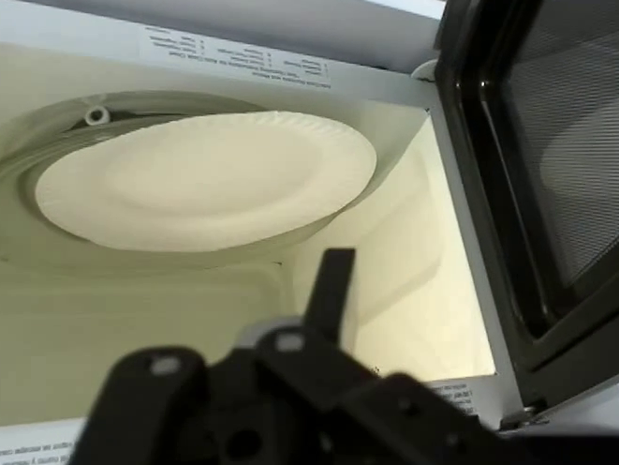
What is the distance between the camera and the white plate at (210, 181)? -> Close to 509 millimeters.
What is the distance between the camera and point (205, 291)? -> Close to 702 millimeters.
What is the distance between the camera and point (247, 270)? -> Close to 714 millimeters.
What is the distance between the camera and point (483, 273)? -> Close to 441 millimeters.
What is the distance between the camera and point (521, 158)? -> Close to 412 millimeters.
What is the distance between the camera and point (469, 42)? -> Close to 424 millimeters.
